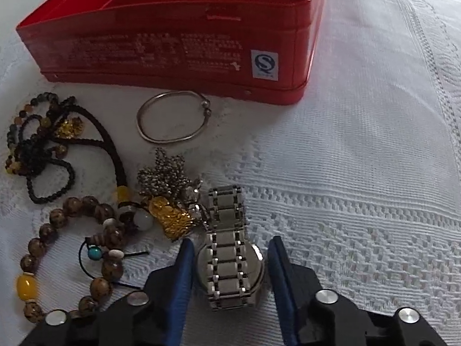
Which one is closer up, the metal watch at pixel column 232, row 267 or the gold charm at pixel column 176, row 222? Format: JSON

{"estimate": "metal watch"}

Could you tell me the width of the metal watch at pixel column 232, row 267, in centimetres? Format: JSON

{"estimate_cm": 2.4}

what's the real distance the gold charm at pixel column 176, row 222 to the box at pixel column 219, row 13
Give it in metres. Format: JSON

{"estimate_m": 0.106}

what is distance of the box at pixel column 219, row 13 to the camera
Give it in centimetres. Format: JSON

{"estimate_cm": 12.3}

